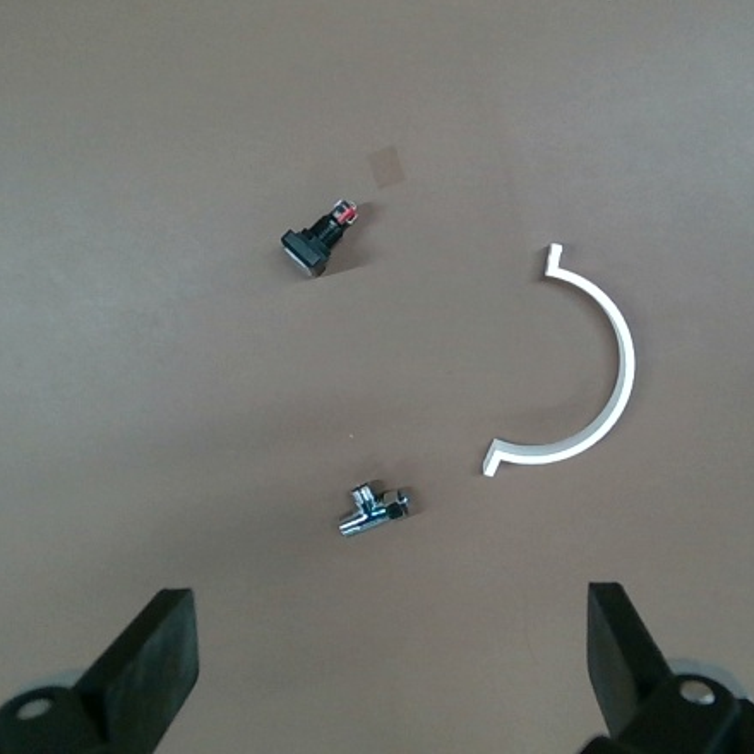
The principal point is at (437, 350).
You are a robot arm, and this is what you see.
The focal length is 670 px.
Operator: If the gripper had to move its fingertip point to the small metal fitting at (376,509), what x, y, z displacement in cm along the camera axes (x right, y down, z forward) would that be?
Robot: (-4.0, 6.9, 38.3)
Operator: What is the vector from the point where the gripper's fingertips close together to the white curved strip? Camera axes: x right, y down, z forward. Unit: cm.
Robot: (6.4, 2.1, 37.4)
